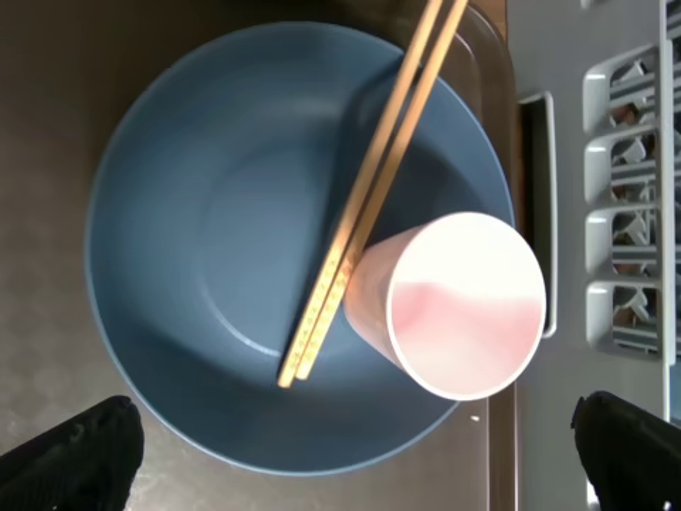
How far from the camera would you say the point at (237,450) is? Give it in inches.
Maybe 7.7 in.

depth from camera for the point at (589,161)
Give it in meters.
Close to 0.253 m.

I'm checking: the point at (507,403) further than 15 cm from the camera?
Yes.

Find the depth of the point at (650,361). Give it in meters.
The point at (650,361) sits about 0.224 m away.

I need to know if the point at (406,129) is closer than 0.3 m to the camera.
Yes.

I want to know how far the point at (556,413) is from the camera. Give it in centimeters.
Close to 27.3 cm.

